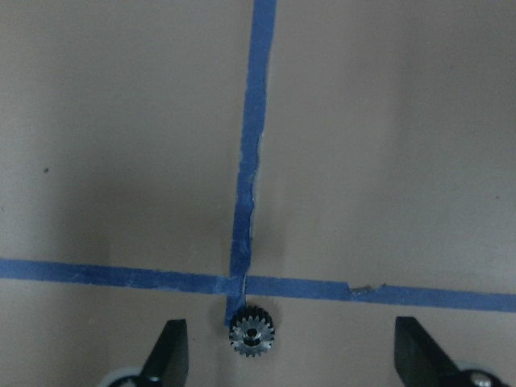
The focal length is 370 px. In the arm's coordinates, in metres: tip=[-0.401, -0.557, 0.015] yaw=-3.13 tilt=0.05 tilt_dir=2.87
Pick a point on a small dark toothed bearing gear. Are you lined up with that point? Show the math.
Small dark toothed bearing gear: at (251, 328)
Going straight down, the gripper lands at: (282, 302)
Gap right in the picture ≈ -0.016 m
Gap up in the picture ≈ -0.009 m
Picture right, in the arm's axes = (cos(yaw), sin(yaw)) = (cos(-3.13), sin(-3.13)) = (-1.000, -0.012)
Picture up, in the arm's axes = (-sin(yaw), cos(yaw)) = (0.012, -1.000)
Move = gap right · picture right + gap up · picture up = -0.016 · (-1.000, -0.012) + (-0.009) · (0.012, -1.000) = (0.016, 0.009) m
New position = tip + move = (-0.401, -0.557) + (0.016, 0.009) = (-0.385, -0.548) m
Distance to move = √(0.016² + 0.009²) = 0.018 m
Lined up (within 0.02 m)? 0.018 < 0.02, so yes
